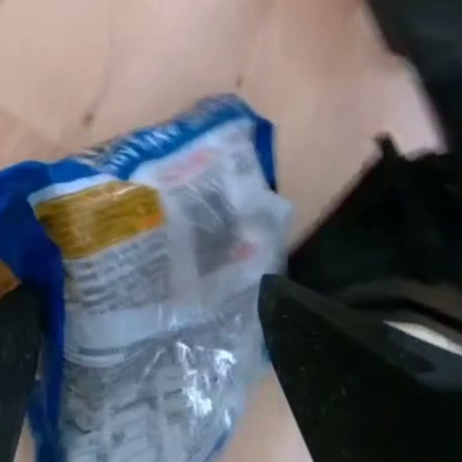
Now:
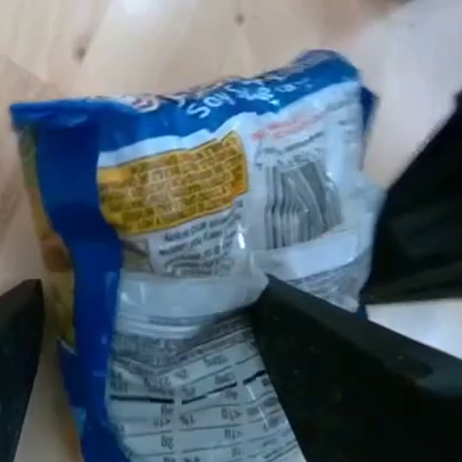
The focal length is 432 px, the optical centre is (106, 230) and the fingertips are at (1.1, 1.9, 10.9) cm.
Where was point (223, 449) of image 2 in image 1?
[148, 456]
